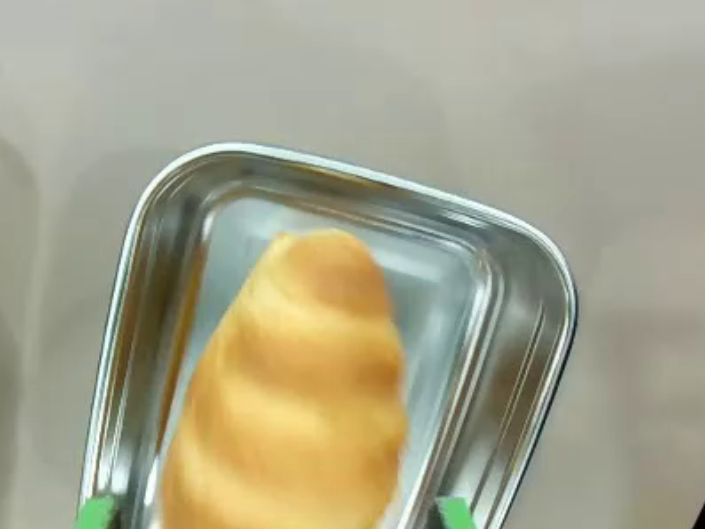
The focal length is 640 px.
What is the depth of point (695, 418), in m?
0.229
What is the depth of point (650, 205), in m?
0.210
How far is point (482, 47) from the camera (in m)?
0.201
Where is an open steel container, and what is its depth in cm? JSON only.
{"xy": [510, 368], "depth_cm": 19.6}
